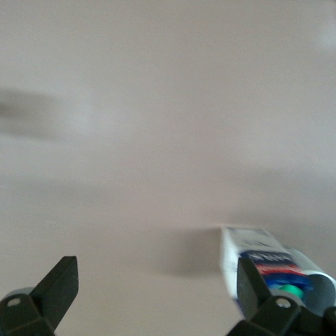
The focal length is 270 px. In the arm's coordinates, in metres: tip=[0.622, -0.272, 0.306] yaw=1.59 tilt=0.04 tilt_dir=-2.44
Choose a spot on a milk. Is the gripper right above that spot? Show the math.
Milk: at (270, 261)
Spot straight below the gripper: (173, 196)
Offset right in the picture ≈ 0.127 m
Offset up in the picture ≈ -0.064 m
Picture right, in the arm's axes = (cos(yaw), sin(yaw)) = (cos(1.59), sin(1.59)) = (-0.019, 1.000)
Picture up, in the arm's axes = (-sin(yaw), cos(yaw)) = (-1.000, -0.019)
Move = offset right × picture right + offset up × picture up = 0.127 × (-0.019, 1.000) + (-0.064) × (-1.000, -0.019) = (0.062, 0.128) m
New position = tip + move = (0.622, -0.272) + (0.062, 0.128) = (0.684, -0.144) m
Length of the move = √(0.062² + 0.128²) = 0.142 m
Lined up (within 0.02 m)? 0.142 ≥ 0.02, so no
